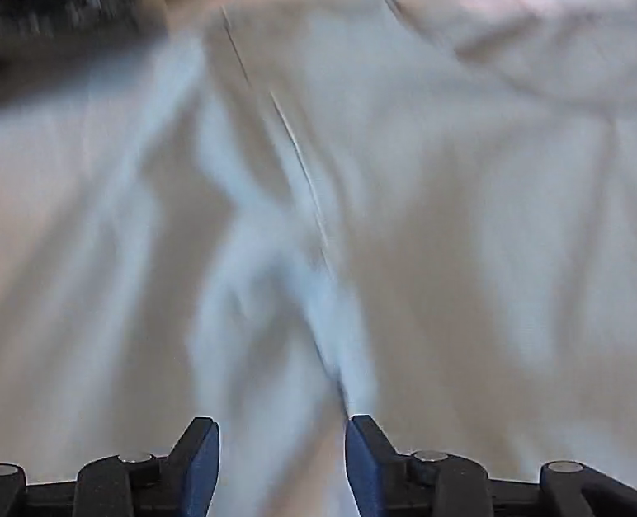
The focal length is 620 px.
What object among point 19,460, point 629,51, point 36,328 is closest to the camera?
point 19,460

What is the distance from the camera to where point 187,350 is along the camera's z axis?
213 mm

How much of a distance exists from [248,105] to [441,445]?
0.170 m

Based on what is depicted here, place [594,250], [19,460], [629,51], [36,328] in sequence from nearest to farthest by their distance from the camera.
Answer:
[19,460], [36,328], [594,250], [629,51]

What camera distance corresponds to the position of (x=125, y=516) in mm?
76

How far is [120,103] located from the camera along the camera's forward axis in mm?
269

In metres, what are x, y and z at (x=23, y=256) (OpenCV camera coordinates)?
(-0.120, -0.001, 0.228)

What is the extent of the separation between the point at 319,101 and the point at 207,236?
0.285 ft

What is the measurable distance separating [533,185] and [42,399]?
0.723ft

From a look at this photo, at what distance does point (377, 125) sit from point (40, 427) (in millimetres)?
189

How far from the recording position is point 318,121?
0.269 m

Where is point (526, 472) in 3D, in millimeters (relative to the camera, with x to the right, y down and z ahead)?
(73, 74, 196)

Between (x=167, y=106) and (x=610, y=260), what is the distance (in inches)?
8.22

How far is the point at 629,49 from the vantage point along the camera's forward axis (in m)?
0.319

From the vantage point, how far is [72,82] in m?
0.275

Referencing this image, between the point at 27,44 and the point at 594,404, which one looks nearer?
the point at 594,404

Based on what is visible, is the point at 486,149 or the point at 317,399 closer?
the point at 317,399

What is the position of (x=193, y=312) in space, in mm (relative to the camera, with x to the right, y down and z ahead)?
(-46, 20, 221)

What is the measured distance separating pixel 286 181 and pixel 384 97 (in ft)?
0.223

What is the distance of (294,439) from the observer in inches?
7.87

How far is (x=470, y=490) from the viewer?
87 mm

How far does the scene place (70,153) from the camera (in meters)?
0.254
